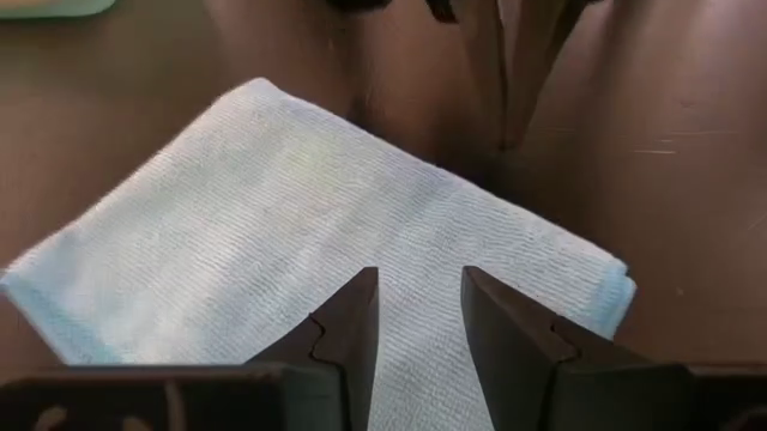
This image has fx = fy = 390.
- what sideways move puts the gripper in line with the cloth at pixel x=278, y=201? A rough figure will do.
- Roughly 6 centimetres to the left for the cloth at pixel x=278, y=201.
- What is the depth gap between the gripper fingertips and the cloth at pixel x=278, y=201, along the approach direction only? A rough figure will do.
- 8 centimetres in the pointing direction.
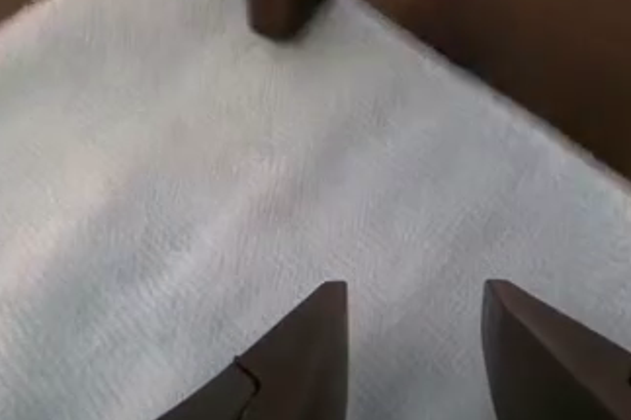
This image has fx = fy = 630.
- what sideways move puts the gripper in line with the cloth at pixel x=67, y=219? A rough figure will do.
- Roughly 8 centimetres to the left for the cloth.
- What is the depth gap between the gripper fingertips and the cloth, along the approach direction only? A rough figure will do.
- 5 centimetres in the pointing direction.
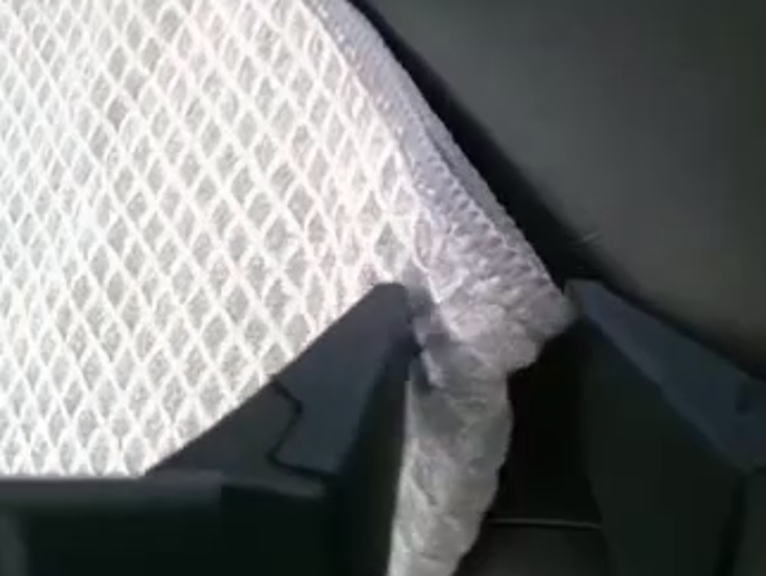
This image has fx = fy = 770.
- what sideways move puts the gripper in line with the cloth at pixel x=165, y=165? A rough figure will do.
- Roughly 6 centimetres to the left for the cloth at pixel x=165, y=165.
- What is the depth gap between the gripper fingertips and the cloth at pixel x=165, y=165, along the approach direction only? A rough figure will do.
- 4 centimetres in the pointing direction.
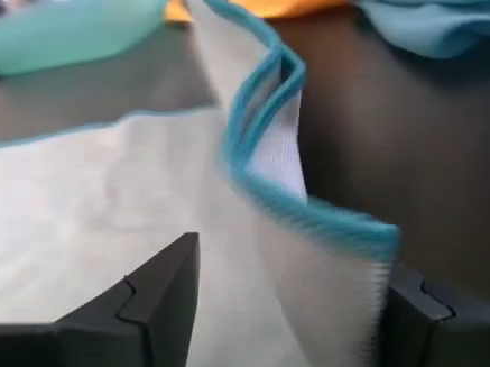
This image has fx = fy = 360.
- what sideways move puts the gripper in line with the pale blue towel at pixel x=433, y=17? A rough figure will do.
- Roughly 11 centimetres to the right for the pale blue towel.
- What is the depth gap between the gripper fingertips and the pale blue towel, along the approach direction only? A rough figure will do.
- 15 centimetres in the pointing direction.
